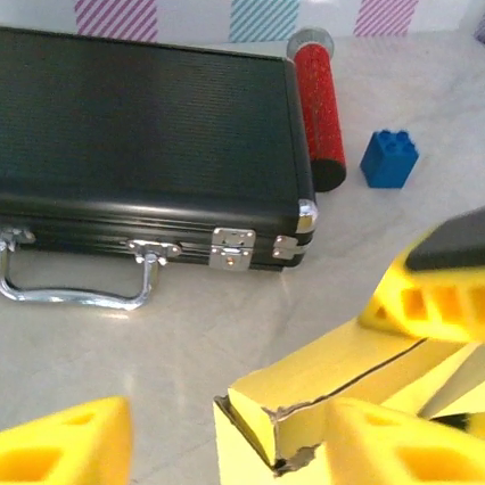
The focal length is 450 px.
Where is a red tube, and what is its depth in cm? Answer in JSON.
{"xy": [312, 60], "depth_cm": 45.0}
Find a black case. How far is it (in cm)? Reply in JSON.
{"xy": [93, 144], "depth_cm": 29.4}
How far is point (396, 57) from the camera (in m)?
0.573
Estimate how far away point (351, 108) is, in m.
0.480
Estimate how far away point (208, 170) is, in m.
0.289
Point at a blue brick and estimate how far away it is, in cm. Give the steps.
Location: (389, 157)
Edges: (377, 187), (402, 131)
Span in pixels = √((402 - 377)² + (187 - 131)²) = 61 px
Actual span ≈ 5.1 cm
Depth = focal length × actual span / span in pixels = 450 × 5.1 / 61 = 37.6 cm
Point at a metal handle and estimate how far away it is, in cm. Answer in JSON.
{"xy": [0, 240], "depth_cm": 27.9}
